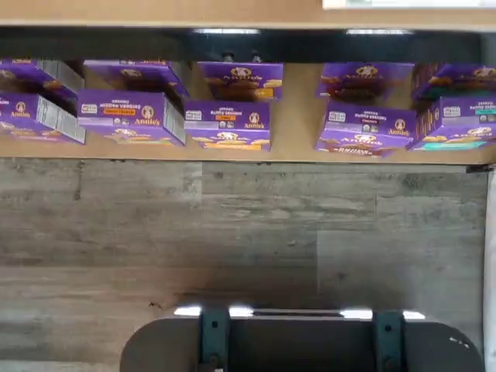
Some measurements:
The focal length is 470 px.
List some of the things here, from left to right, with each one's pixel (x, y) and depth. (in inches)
1. purple snack box: [22, 116]; 29.2 in
2. purple snack box: [55, 77]; 31.5 in
3. purple snack box: [120, 116]; 28.7 in
4. purple snack box: [150, 75]; 30.6 in
5. purple snack box: [215, 125]; 28.6 in
6. purple snack box: [226, 80]; 31.8 in
7. wooden shelf: [296, 119]; 35.8 in
8. purple snack box: [344, 81]; 31.4 in
9. purple snack box: [350, 129]; 28.1 in
10. purple snack box: [429, 80]; 31.3 in
11. purple snack box: [451, 123]; 28.1 in

